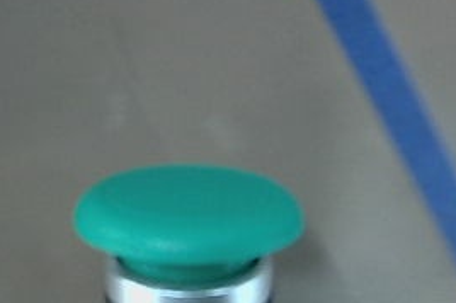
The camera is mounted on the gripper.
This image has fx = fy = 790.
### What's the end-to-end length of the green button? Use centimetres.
3.9

